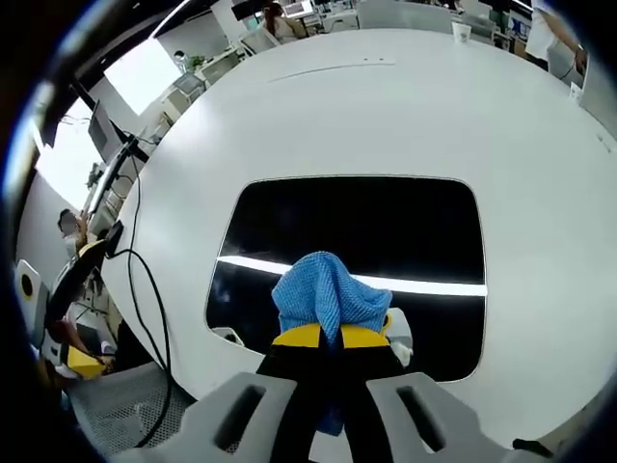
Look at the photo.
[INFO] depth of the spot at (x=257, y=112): 31 cm
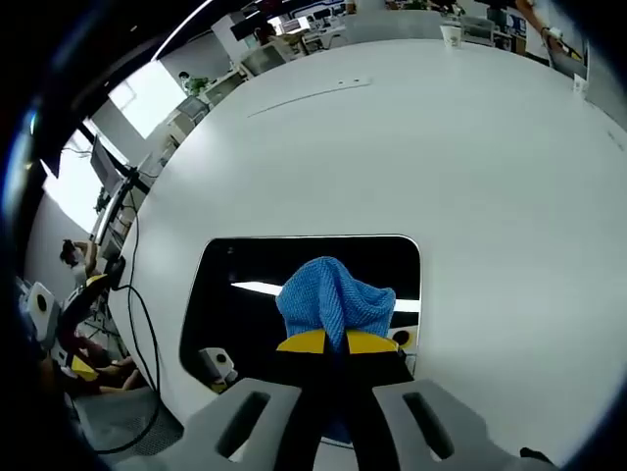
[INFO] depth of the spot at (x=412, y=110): 23 cm
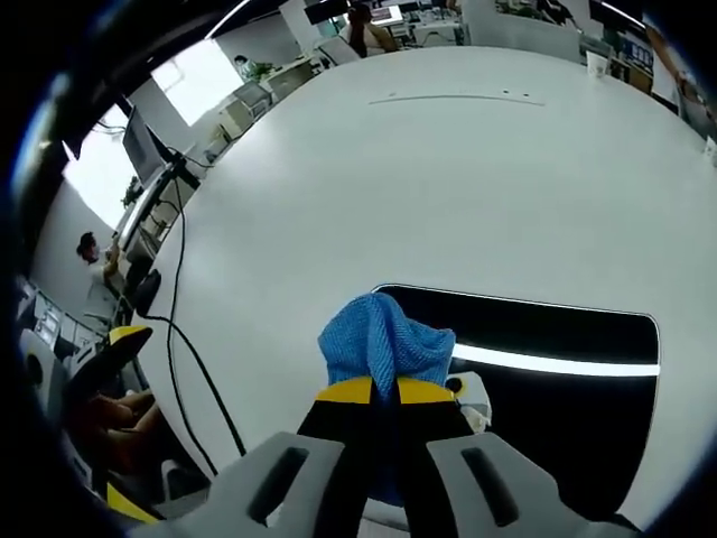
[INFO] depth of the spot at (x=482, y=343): 12 cm
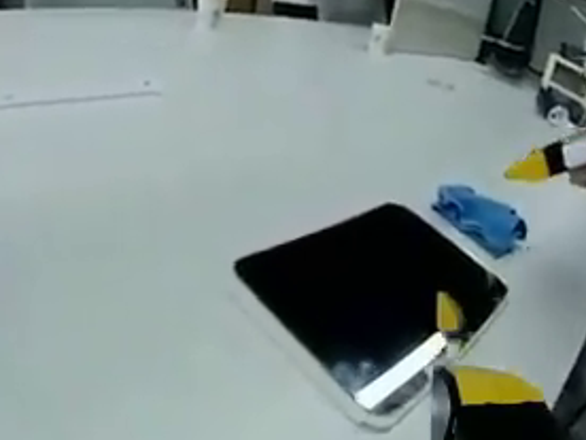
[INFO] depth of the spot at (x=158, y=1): 119 cm
